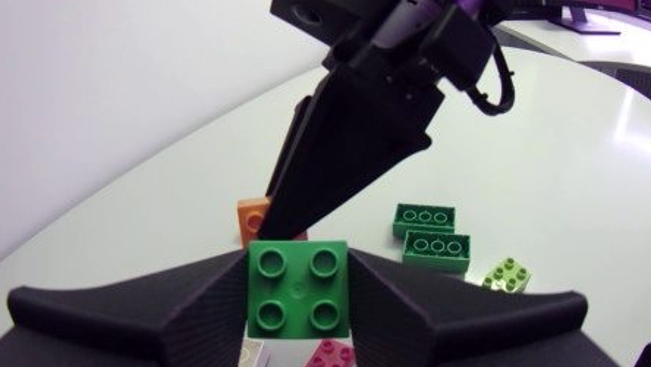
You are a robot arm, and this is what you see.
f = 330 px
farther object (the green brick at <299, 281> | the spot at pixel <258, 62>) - the spot at pixel <258, 62>
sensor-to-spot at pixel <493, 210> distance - 34.1 cm
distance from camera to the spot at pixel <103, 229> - 42.0 cm
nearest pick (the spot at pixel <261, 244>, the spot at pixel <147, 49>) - the spot at pixel <261, 244>
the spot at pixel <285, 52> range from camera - 77.5 cm
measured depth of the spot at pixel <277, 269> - 10.5 cm
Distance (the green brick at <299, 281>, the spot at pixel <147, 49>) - 60.4 cm
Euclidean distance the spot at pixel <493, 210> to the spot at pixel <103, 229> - 53.1 cm
